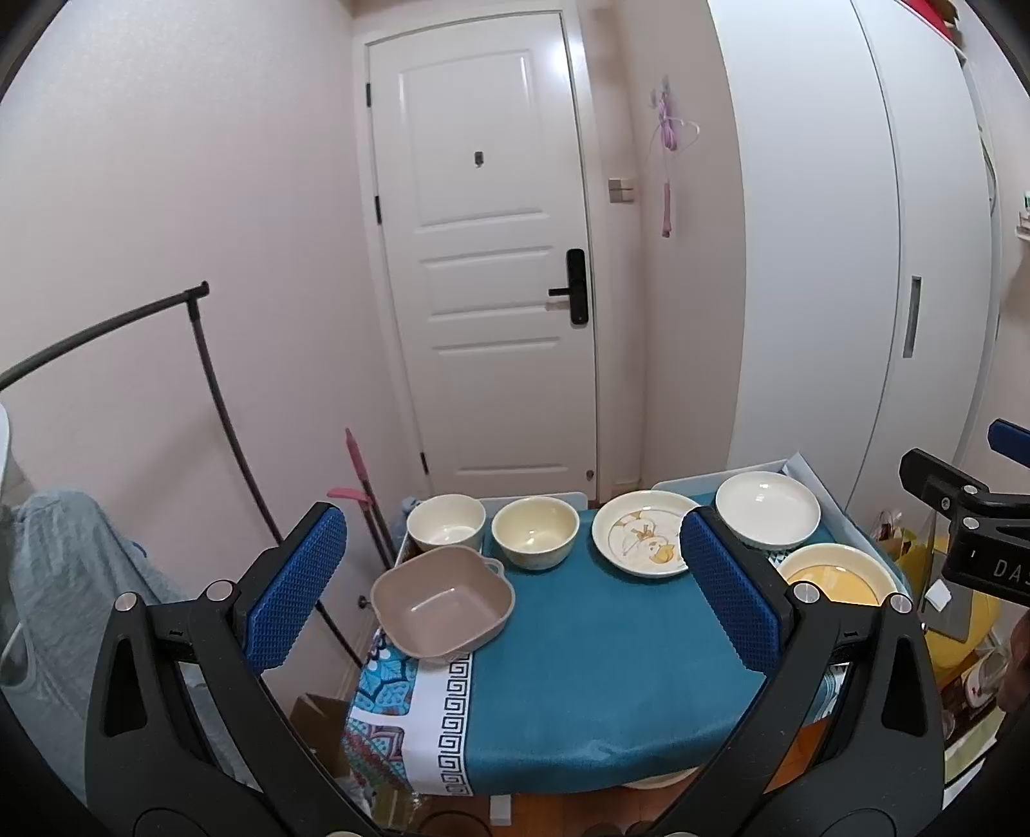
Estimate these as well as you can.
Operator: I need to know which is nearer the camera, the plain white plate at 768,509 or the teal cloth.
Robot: teal cloth
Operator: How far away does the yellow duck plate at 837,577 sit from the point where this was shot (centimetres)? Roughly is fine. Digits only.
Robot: 40
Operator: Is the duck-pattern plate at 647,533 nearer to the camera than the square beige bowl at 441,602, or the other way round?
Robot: square beige bowl
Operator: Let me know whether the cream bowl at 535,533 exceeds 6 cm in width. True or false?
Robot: True.
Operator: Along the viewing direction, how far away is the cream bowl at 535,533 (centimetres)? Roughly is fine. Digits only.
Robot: 59
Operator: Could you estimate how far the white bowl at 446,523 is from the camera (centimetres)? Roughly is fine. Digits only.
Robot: 61
